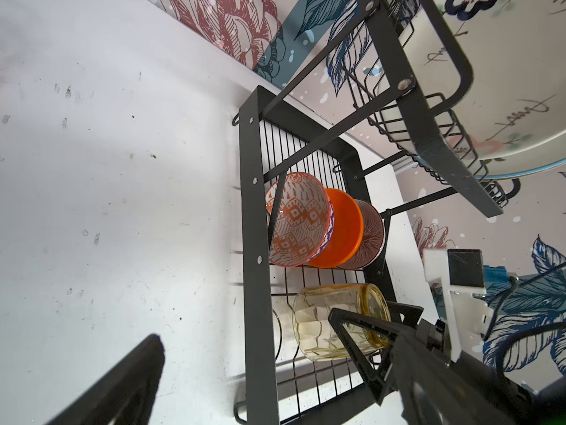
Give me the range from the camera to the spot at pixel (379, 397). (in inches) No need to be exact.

Depth: 8 in.

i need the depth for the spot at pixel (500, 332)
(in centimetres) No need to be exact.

Depth: 65 cm.

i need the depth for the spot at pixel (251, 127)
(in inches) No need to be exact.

That's 13 in.

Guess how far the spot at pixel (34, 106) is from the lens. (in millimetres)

220 mm, roughly.

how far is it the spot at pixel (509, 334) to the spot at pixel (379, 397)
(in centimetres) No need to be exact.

approx 67 cm

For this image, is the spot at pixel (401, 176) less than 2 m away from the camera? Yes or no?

Yes.

